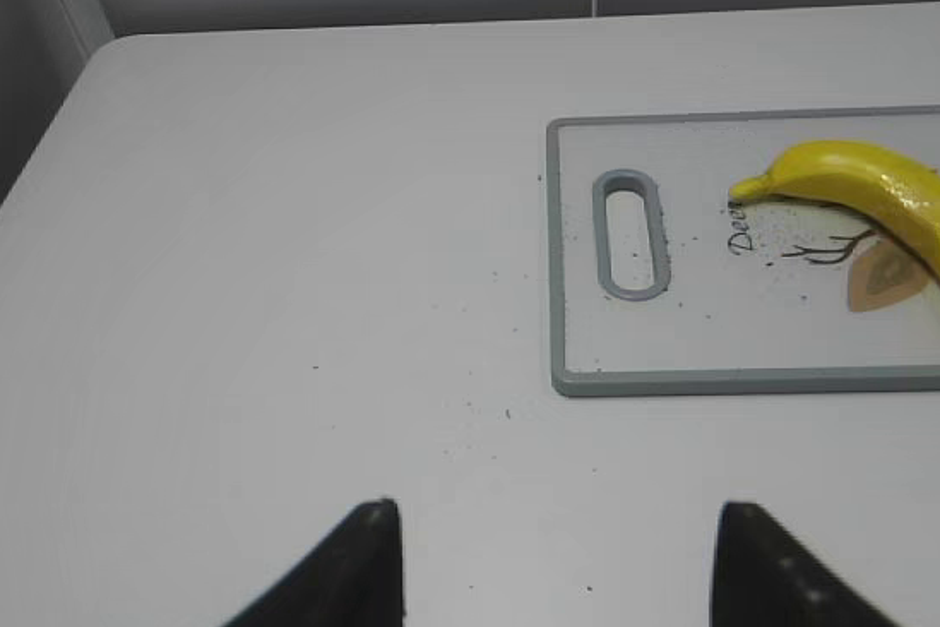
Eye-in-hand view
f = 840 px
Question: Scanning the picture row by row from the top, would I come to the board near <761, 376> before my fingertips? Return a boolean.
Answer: True

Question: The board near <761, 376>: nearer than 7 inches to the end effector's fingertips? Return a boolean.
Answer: False

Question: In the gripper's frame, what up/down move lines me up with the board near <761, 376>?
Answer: Down 3.6 inches

